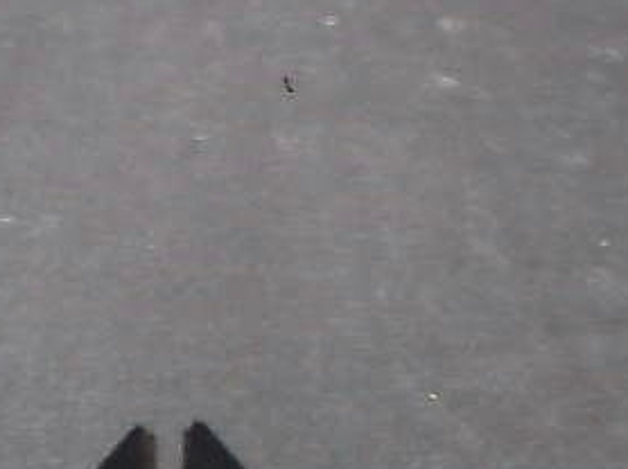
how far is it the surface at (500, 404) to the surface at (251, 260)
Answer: 97 mm.
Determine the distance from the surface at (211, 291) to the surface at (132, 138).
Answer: 108 mm.
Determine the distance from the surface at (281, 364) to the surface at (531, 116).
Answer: 214 mm.
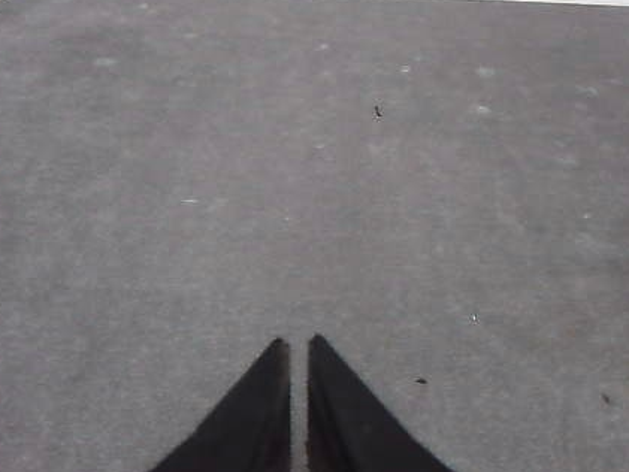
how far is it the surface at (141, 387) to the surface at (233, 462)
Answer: 194 mm.
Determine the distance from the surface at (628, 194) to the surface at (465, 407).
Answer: 202 mm.
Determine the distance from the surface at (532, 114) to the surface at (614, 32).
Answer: 224 mm.
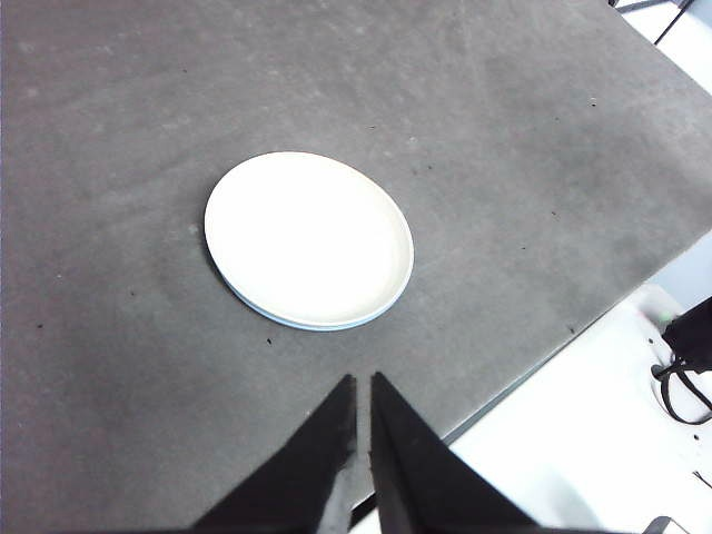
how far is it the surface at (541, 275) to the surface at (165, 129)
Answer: 441 mm.
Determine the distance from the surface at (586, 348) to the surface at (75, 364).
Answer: 479 mm.
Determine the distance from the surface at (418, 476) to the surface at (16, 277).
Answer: 455 mm.
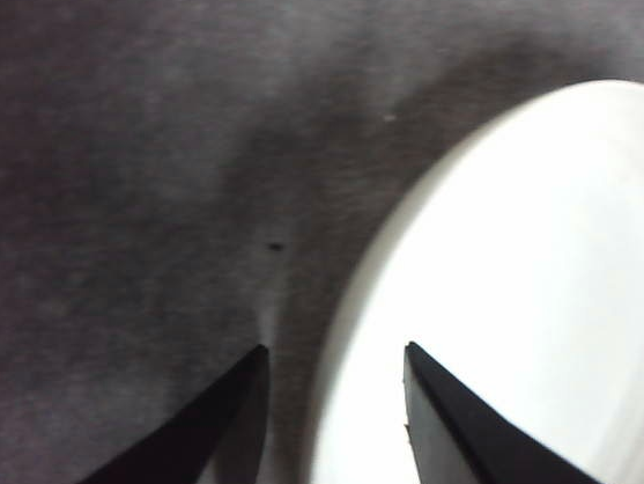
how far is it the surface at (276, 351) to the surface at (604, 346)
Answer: 142 mm.
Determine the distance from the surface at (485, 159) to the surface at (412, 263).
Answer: 37 mm.
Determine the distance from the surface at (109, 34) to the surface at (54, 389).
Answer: 76 mm.
